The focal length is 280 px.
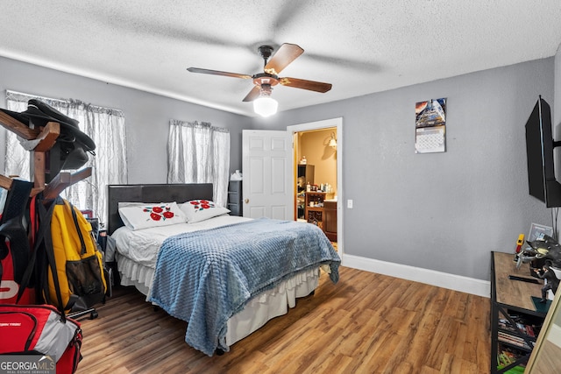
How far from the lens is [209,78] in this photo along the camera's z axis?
3.35 metres

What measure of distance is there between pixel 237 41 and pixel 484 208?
3.11 meters

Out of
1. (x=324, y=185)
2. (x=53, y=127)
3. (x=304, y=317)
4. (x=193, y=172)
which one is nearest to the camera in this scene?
(x=53, y=127)

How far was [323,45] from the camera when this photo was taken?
251 cm

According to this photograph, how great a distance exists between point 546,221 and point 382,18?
2533mm

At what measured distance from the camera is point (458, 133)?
3250mm

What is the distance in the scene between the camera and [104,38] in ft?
7.93

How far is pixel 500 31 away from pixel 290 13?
174 cm

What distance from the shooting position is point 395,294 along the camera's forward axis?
10.3ft

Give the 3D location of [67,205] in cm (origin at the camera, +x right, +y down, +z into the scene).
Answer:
(-93, 8, 121)

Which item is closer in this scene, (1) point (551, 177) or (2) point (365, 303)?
(1) point (551, 177)

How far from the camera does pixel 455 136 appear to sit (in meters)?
3.27

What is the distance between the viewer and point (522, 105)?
2.87m

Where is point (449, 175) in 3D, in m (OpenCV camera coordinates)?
(2.01, -0.14, 3.31)

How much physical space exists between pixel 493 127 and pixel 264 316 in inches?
122

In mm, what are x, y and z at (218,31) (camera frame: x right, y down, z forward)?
(-503, -1271, 2260)

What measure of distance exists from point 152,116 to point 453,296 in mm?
4414

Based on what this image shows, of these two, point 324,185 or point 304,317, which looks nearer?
point 304,317

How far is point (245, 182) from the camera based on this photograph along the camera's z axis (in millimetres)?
4672

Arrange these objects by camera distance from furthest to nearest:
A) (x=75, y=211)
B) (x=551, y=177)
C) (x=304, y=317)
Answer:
(x=304, y=317) > (x=551, y=177) > (x=75, y=211)

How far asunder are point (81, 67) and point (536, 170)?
4.41m

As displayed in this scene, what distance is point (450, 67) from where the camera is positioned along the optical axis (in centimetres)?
301

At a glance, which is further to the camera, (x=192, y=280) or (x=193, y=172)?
(x=193, y=172)
